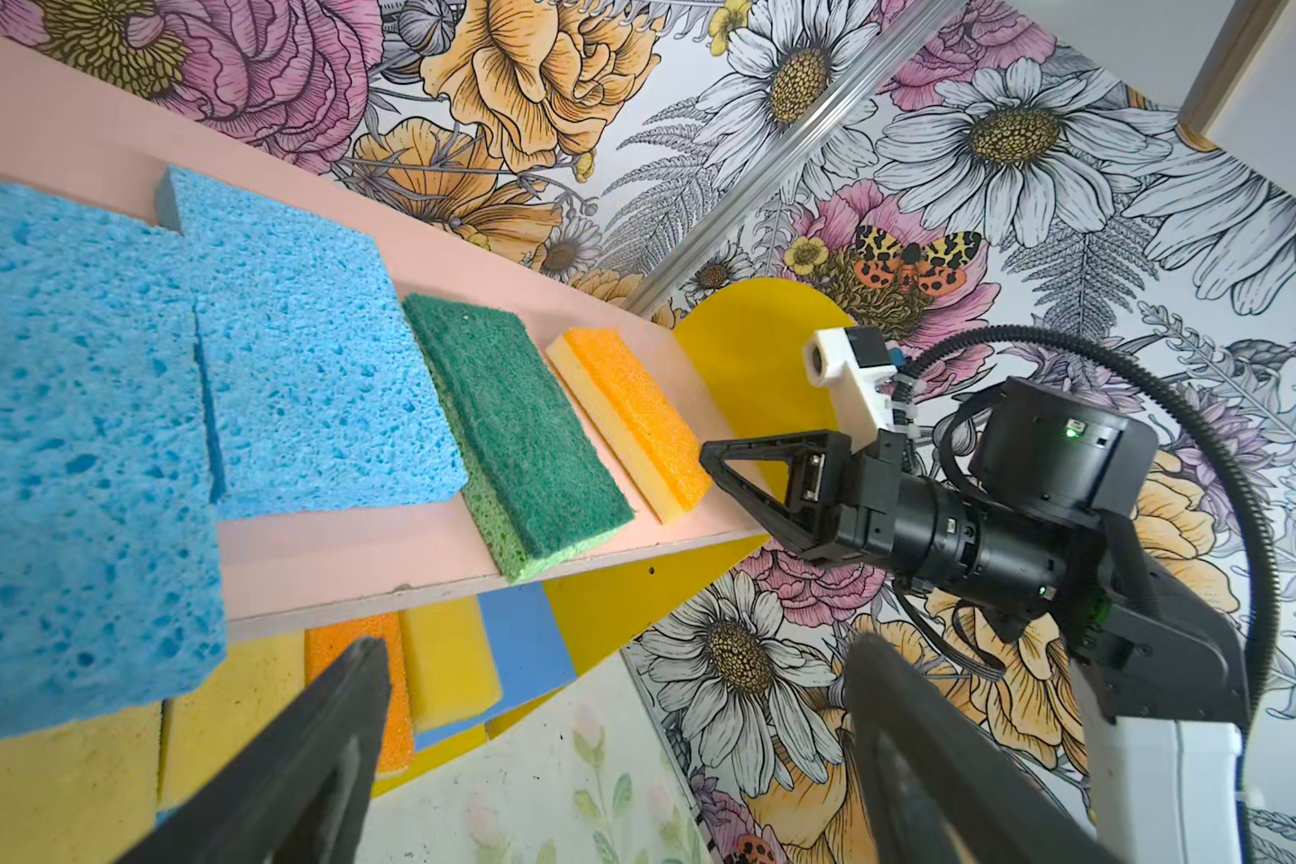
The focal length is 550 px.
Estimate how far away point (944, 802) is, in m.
0.07
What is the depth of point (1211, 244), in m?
0.59
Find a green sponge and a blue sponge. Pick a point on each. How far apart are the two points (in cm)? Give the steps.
Green sponge: pixel (545, 502), depth ≈ 20.7 cm
Blue sponge: pixel (323, 403), depth ≈ 16.9 cm
Offset in the image plane ≈ 7.4 cm
Depth offset = 20.7 - 16.9 = 3.8 cm
Distance = √(offset in the image plane² + depth offset²) = √(7.4² + 3.8²) = 8.3 cm
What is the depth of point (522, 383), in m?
0.25
